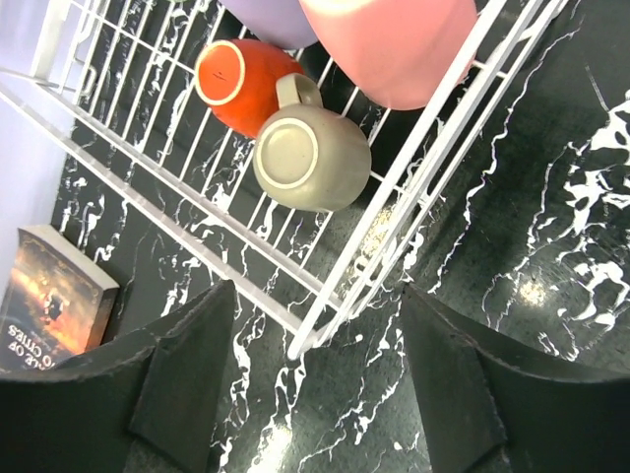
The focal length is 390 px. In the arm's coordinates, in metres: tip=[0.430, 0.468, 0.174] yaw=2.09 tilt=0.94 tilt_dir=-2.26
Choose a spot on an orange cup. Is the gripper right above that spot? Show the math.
Orange cup: at (237, 71)
Going straight down, the gripper lands at: (408, 262)
Offset right in the picture ≈ -0.074 m
Offset up in the picture ≈ 0.118 m
Picture right, in the arm's axes = (cos(yaw), sin(yaw)) = (cos(2.09), sin(2.09)) = (-0.496, 0.868)
Picture up, in the arm's axes = (-sin(yaw), cos(yaw)) = (-0.868, -0.496)
Move = offset right × picture right + offset up × picture up = -0.074 × (-0.496, 0.868) + 0.118 × (-0.868, -0.496) = (-0.066, -0.123) m
Goal = tip + move = (0.430, 0.468) + (-0.066, -0.123) = (0.364, 0.345) m
Length of the move = √((-0.066)² + (-0.123)²) = 0.140 m
Lined up (within 0.02 m)? 0.140 ≥ 0.02, so no
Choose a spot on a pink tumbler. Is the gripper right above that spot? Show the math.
Pink tumbler: at (395, 46)
Going straight down, the gripper lands at: (408, 262)
Offset right in the picture ≈ 0.022 m, ignoring height (the point only appears left of the landing spot because of the viewpoint)
Offset up in the picture ≈ 0.106 m
Picture right, in the arm's axes = (cos(yaw), sin(yaw)) = (cos(2.09), sin(2.09)) = (-0.496, 0.868)
Picture up, in the arm's axes = (-sin(yaw), cos(yaw)) = (-0.868, -0.496)
Move = offset right × picture right + offset up × picture up = 0.022 × (-0.496, 0.868) + 0.106 × (-0.868, -0.496) = (-0.103, -0.033) m
Goal = tip + move = (0.430, 0.468) + (-0.103, -0.033) = (0.327, 0.435) m
Length of the move = √((-0.103)² + (-0.033)²) = 0.108 m
Lined up (within 0.02 m)? 0.108 ≥ 0.02, so no
